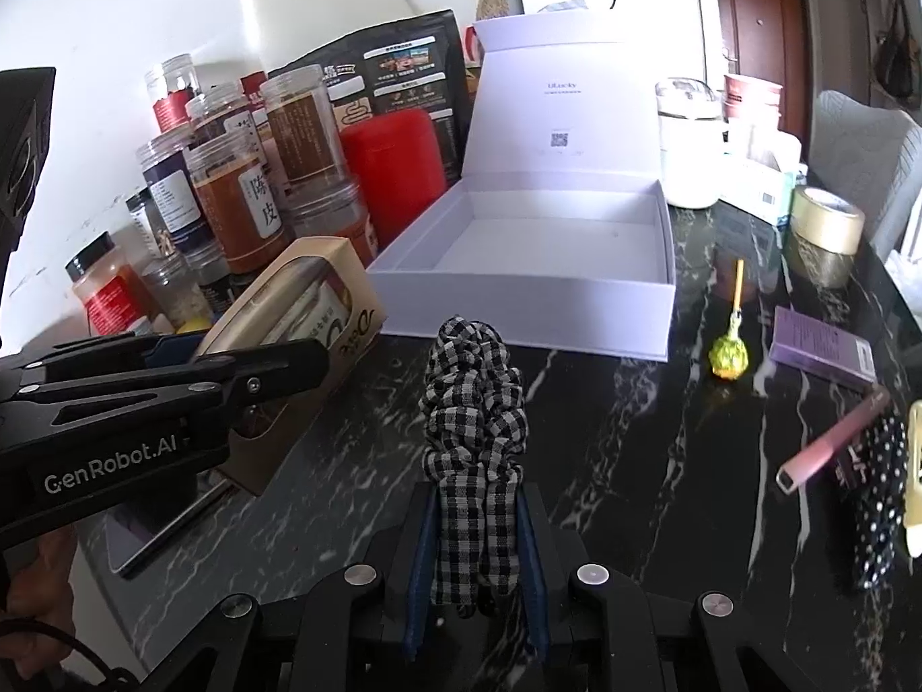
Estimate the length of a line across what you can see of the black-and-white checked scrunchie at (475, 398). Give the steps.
Actual span ≈ 2.9 cm
Opposite edges: (423, 468), (521, 463)
Span in pixels = √((521 − 423)² + (468 − 463)²) = 98 px
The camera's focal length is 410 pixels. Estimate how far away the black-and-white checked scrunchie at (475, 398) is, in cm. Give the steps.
Distance from the camera = focal length × actual span ÷ span in pixels = 410 × 2.9 ÷ 98 = 12.1 cm
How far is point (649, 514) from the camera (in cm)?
18.8
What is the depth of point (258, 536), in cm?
21.3
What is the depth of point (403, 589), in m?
0.071
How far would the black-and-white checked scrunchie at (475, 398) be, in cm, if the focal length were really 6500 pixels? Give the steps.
Distance from the camera = focal length × actual span ÷ span in pixels = 6500 × 2.9 ÷ 98 = 192.3 cm
